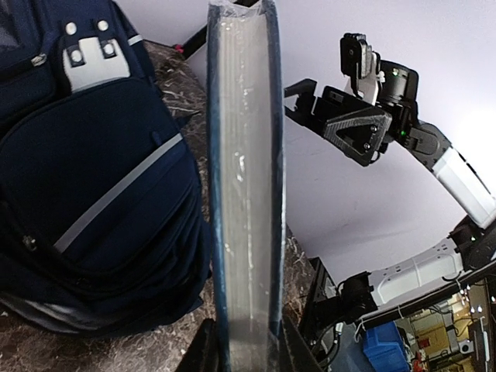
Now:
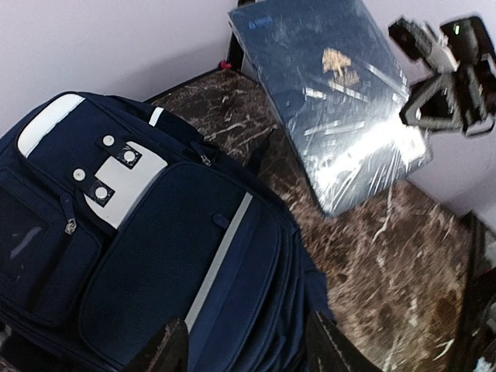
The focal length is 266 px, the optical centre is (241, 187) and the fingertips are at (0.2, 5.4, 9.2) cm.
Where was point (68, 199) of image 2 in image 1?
[51, 39]
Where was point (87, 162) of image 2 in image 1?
[80, 27]
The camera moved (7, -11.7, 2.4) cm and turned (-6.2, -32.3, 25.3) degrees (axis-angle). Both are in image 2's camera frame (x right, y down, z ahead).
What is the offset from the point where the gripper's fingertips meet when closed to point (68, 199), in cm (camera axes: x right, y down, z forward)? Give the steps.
In image 1: (51, 39)
Lens distortion: too large to triangulate
Depth ~ 24.4 cm
Right of the camera ~ -18.5 cm
Down from the camera ~ 1.3 cm
Offset = (right, down, depth) - fingertips = (-18.5, 1.3, 24.4) - (0.2, 5.4, 9.2) = (-18.7, -4.1, 15.2) cm
Between the fingers? no
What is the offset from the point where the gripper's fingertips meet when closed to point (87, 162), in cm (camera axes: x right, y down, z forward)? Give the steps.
In image 1: (80, 27)
Lens distortion: too large to triangulate
Depth ~ 27.1 cm
Right of the camera ~ -17.7 cm
Down from the camera ~ -2.8 cm
Offset = (right, down, depth) - fingertips = (-17.7, -2.8, 27.1) - (0.2, 5.4, 9.2) = (-17.9, -8.2, 17.9) cm
Between the fingers? no
